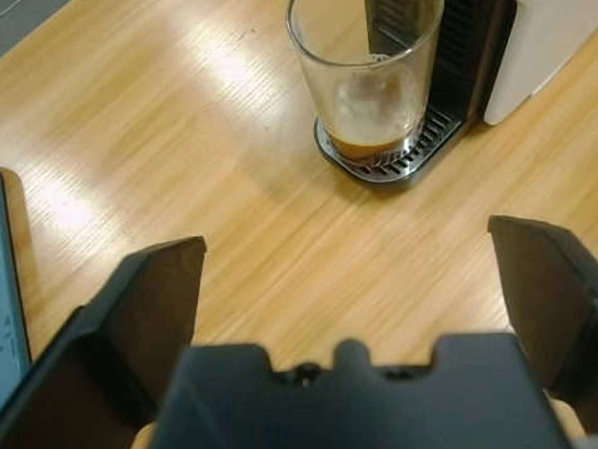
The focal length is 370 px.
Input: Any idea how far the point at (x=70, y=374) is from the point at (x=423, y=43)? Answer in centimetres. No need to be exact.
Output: Estimated: 17 centimetres.
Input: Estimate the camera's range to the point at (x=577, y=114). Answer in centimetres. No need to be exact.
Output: Its depth is about 24 centimetres.
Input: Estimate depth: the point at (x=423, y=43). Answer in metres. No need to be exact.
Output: It's roughly 0.17 metres from the lens.
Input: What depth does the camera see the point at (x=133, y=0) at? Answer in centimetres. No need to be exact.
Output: Roughly 40 centimetres from the viewpoint.
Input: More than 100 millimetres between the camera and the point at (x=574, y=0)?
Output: yep
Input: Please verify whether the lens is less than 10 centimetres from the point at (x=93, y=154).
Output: nope
